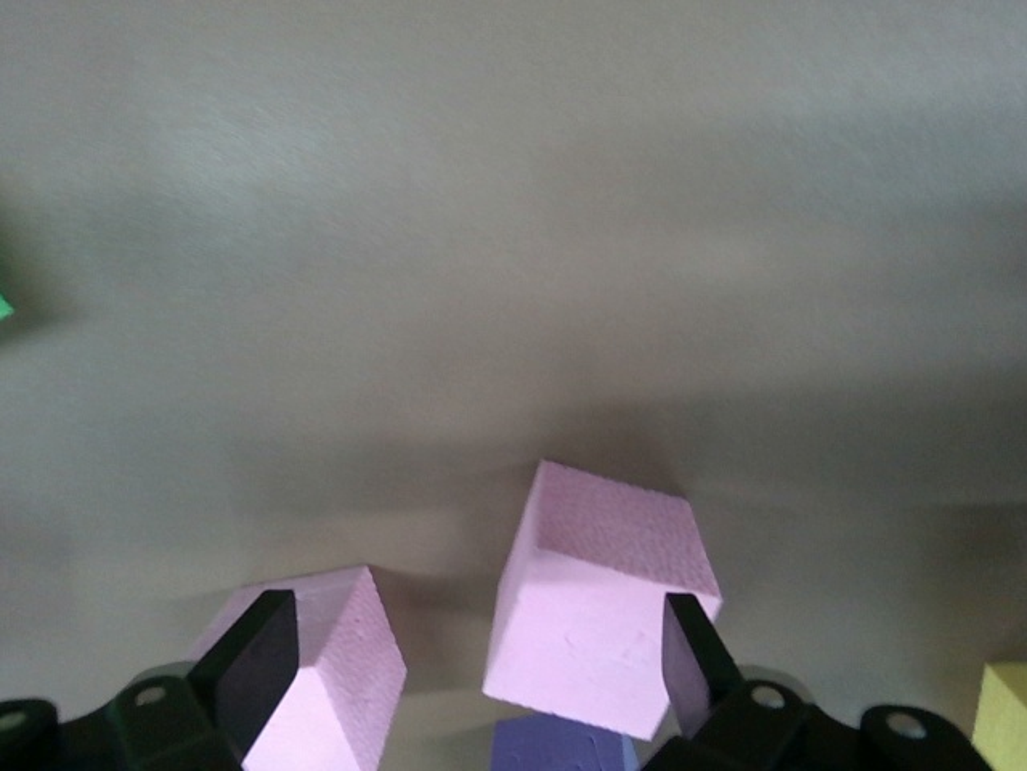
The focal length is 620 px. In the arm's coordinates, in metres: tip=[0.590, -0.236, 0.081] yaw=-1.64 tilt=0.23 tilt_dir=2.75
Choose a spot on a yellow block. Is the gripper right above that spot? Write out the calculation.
Yellow block: pixel (1000, 730)
Spot straight below the gripper: (509, 481)
Error right in the picture ≈ 0.203 m
Error up in the picture ≈ -0.104 m
Picture right, in the arm's axes = (cos(yaw), sin(yaw)) = (cos(-1.64), sin(-1.64)) = (-0.069, -0.998)
Picture up, in the arm's axes = (-sin(yaw), cos(yaw)) = (0.998, -0.069)
Move = error right * picture right + error up * picture up = 0.203 * (-0.069, -0.998) + (-0.104) * (0.998, -0.069) = (-0.118, -0.195) m
Goal = tip + move = (0.590, -0.236) + (-0.118, -0.195) = (0.472, -0.431) m
Length of the move = sqrt((-0.118)^2 + (-0.195)^2) = 0.228 m
Lined up (within 0.02 m)? 0.228 >= 0.02, so no
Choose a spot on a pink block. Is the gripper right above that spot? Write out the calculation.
Pink block: pixel (604, 546)
Spot straight below the gripper: (509, 481)
Error right in the picture ≈ 0.035 m
Error up in the picture ≈ 0.000 m
Picture right, in the arm's axes = (cos(yaw), sin(yaw)) = (cos(-1.64), sin(-1.64)) = (-0.069, -0.998)
Picture up, in the arm's axes = (-sin(yaw), cos(yaw)) = (0.998, -0.069)
Move = error right * picture right + error up * picture up = 0.035 * (-0.069, -0.998) + 0.000 * (0.998, -0.069) = (-0.002, -0.035) m
Goal = tip + move = (0.590, -0.236) + (-0.002, -0.035) = (0.588, -0.271) m
Length of the move = sqrt((-0.002)^2 + (-0.035)^2) = 0.035 m
Lined up (within 0.02 m)? 0.035 >= 0.02, so no
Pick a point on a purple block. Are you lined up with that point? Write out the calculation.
Purple block: pixel (539, 742)
Spot straight below the gripper: (509, 481)
Error right in the picture ≈ 0.012 m
Error up in the picture ≈ -0.120 m
Picture right, in the arm's axes = (cos(yaw), sin(yaw)) = (cos(-1.64), sin(-1.64)) = (-0.069, -0.998)
Picture up, in the arm's axes = (-sin(yaw), cos(yaw)) = (0.998, -0.069)
Move = error right * picture right + error up * picture up = 0.012 * (-0.069, -0.998) + (-0.120) * (0.998, -0.069) = (-0.121, -0.004) m
Goal = tip + move = (0.590, -0.236) + (-0.121, -0.004) = (0.469, -0.240) m
Length of the move = sqrt((-0.121)^2 + (-0.004)^2) = 0.121 m
Lined up (within 0.02 m)? 0.121 >= 0.02, so no
